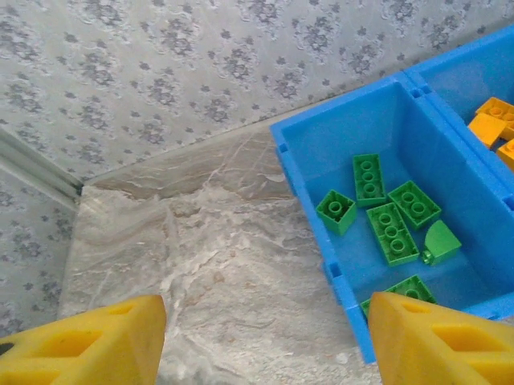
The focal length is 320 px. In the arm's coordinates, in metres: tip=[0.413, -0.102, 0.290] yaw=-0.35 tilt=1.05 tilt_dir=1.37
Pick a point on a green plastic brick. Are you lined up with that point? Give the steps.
Green plastic brick: pixel (400, 250)
Going straight down, the gripper lands at: (337, 372)
Gap right in the picture ≈ 0.080 m
Gap up in the picture ≈ 0.108 m
Picture right, in the arm's axes = (cos(yaw), sin(yaw)) = (cos(-0.35), sin(-0.35)) = (0.939, -0.343)
Picture up, in the arm's axes = (-sin(yaw), cos(yaw)) = (0.343, 0.939)
Move = gap right × picture right + gap up × picture up = 0.080 × (0.939, -0.343) + 0.108 × (0.343, 0.939) = (0.112, 0.074) m
Target = tip + move = (0.413, -0.102) + (0.112, 0.074) = (0.525, -0.028) m
Distance to move = √(0.112² + 0.074²) = 0.134 m
Lined up (within 0.02 m)? 0.134 ≥ 0.02, so no
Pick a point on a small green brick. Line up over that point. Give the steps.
Small green brick: pixel (336, 210)
Going straight down, the gripper lands at: (337, 372)
Gap right in the picture ≈ 0.021 m
Gap up in the picture ≈ 0.161 m
Picture right, in the arm's axes = (cos(yaw), sin(yaw)) = (cos(-0.35), sin(-0.35)) = (0.939, -0.343)
Picture up, in the arm's axes = (-sin(yaw), cos(yaw)) = (0.343, 0.939)
Move = gap right × picture right + gap up × picture up = 0.021 × (0.939, -0.343) + 0.161 × (0.343, 0.939) = (0.075, 0.144) m
Target = tip + move = (0.413, -0.102) + (0.075, 0.144) = (0.488, 0.042) m
Distance to move = √(0.075² + 0.144²) = 0.162 m
Lined up before moving (within 0.02 m)? 0.162 ≥ 0.02, so no
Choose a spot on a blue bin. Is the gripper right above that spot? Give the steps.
Blue bin: pixel (388, 118)
Going straight down, the gripper lands at: (337, 372)
Gap right in the picture ≈ 0.096 m
Gap up in the picture ≈ 0.252 m
Picture right, in the arm's axes = (cos(yaw), sin(yaw)) = (cos(-0.35), sin(-0.35)) = (0.939, -0.343)
Picture up, in the arm's axes = (-sin(yaw), cos(yaw)) = (0.343, 0.939)
Move = gap right × picture right + gap up × picture up = 0.096 × (0.939, -0.343) + 0.252 × (0.343, 0.939) = (0.177, 0.204) m
Target = tip + move = (0.413, -0.102) + (0.177, 0.204) = (0.590, 0.102) m
Distance to move = √(0.177² + 0.204²) = 0.270 m
Lined up (within 0.02 m)? 0.270 ≥ 0.02, so no
